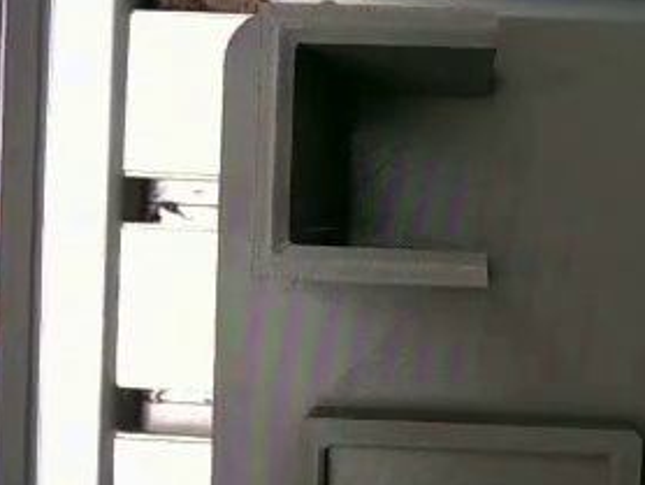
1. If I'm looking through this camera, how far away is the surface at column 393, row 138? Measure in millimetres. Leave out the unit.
166
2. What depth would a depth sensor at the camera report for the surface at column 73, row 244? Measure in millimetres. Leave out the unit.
181
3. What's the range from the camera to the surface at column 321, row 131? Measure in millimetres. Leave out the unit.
146
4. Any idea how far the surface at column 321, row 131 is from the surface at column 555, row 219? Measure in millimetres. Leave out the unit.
46
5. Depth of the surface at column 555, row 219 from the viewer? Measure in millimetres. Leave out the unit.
161
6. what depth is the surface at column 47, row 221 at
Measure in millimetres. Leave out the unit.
182
